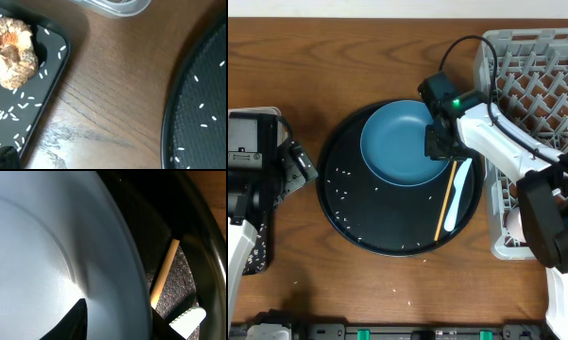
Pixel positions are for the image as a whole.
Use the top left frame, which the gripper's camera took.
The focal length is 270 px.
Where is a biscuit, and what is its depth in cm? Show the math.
Location: (10, 51)
Edge pixels: (0, 17), (22, 85)
Apparent size = √((22 − 0)² + (85 − 17)²) = 71 px
Actual size ≈ 6.5 cm
Distance from the camera = focal length × actual size / apparent size = 270 × 6.5 / 71 = 24.7 cm
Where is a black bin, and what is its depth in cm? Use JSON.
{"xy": [46, 88], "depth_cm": 26.2}
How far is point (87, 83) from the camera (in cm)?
27.0
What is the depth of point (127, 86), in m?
0.275
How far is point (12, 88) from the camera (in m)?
0.242
